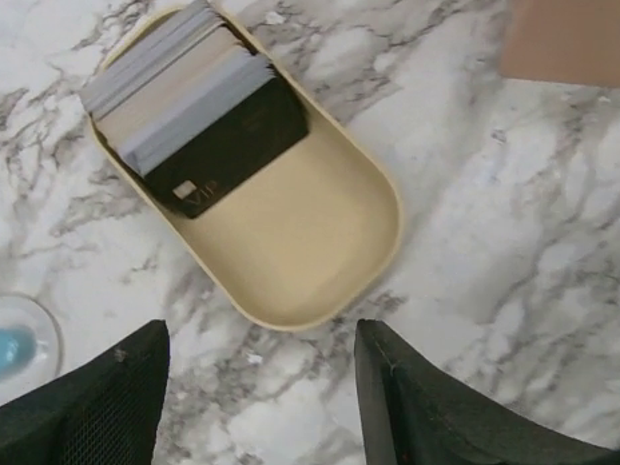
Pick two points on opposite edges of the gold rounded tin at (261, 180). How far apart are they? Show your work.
True size ≈ 10.8 cm
Endpoints: (187, 245), (332, 119)
Apparent size = √((332 - 187)² + (245 - 119)²) = 192 px
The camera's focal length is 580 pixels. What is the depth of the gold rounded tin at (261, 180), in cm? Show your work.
Depth = focal length · true size / apparent size = 580 · 10.8 / 192 = 32.6 cm
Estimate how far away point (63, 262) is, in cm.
36.0
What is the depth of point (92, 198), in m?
0.361
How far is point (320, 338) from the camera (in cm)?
32.7
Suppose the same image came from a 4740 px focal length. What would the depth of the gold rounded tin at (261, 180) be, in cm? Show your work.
Depth = focal length · true size / apparent size = 4740 · 10.8 / 192 = 266.6 cm
